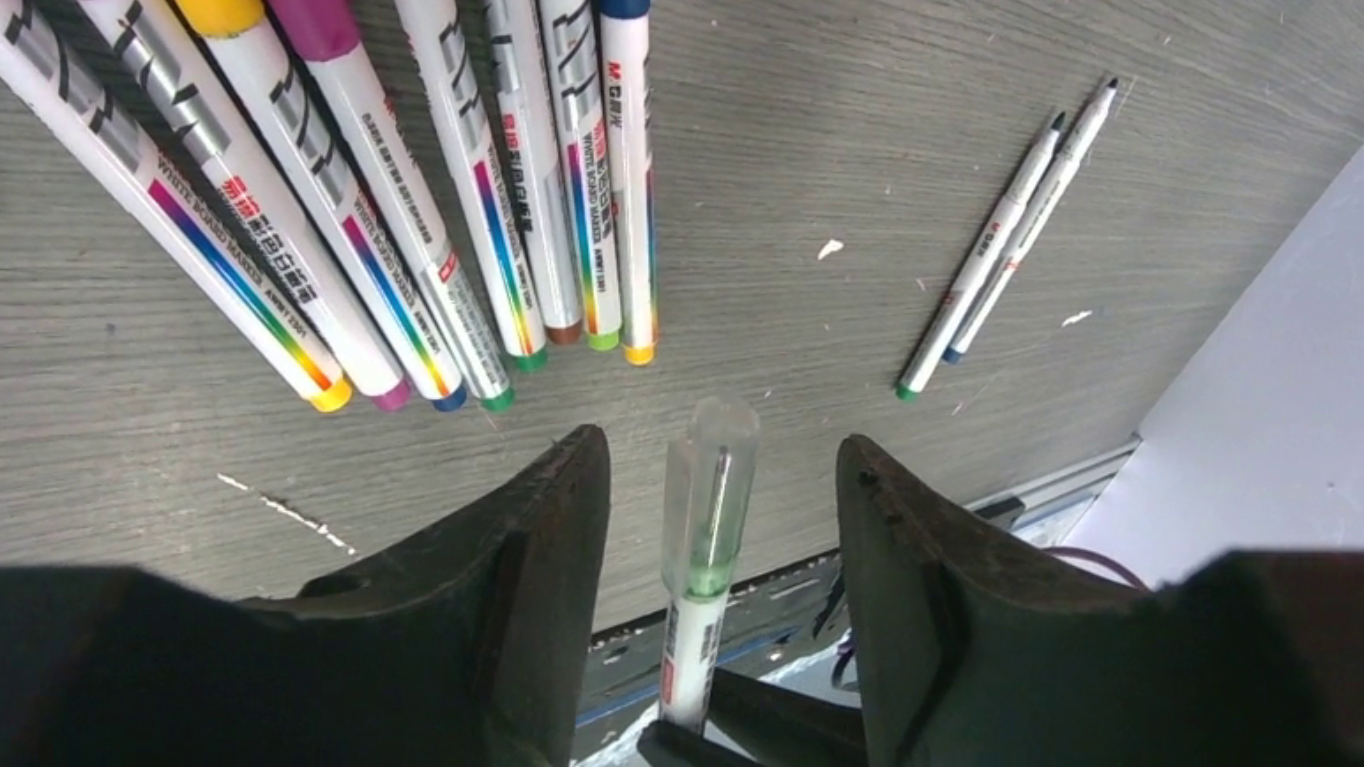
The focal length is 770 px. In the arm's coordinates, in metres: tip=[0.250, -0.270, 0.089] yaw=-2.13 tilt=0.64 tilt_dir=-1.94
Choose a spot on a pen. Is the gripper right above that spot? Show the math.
Pen: at (41, 69)
Where the gripper would land: (568, 277)
Error right in the picture ≈ -0.072 m
Error up in the picture ≈ 0.070 m
Picture right, in the arm's axes = (cos(yaw), sin(yaw)) = (cos(-2.13), sin(-2.13)) = (-0.531, -0.848)
Picture up, in the arm's axes = (-sin(yaw), cos(yaw)) = (0.848, -0.531)
Move = error right × picture right + error up × picture up = -0.072 × (-0.531, -0.848) + 0.070 × (0.848, -0.531) = (0.098, 0.024) m
New position = tip + move = (0.250, -0.270) + (0.098, 0.024) = (0.348, -0.246) m
Distance to move = √(0.098² + 0.024²) = 0.101 m
Lined up (within 0.02 m)? 0.101 ≥ 0.02, so no
